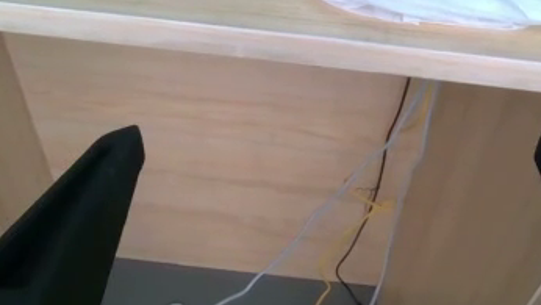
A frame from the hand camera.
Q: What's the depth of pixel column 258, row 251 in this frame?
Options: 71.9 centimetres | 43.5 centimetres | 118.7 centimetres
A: 118.7 centimetres
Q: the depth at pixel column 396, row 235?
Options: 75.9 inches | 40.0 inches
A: 40.0 inches
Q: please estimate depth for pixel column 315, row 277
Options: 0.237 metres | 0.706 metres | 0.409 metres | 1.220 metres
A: 1.220 metres
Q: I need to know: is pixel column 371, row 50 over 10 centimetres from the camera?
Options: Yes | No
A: Yes
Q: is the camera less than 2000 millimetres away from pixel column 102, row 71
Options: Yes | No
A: Yes
